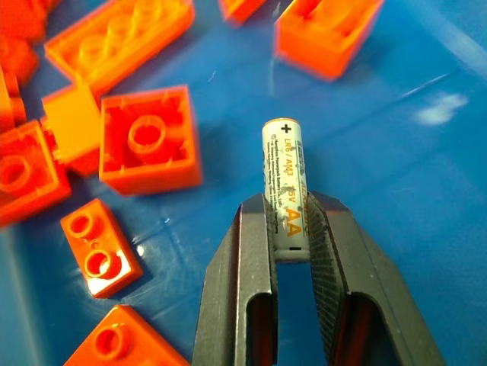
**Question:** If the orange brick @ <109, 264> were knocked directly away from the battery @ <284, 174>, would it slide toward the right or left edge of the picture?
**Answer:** left

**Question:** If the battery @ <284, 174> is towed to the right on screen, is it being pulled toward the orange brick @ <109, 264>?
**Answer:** no

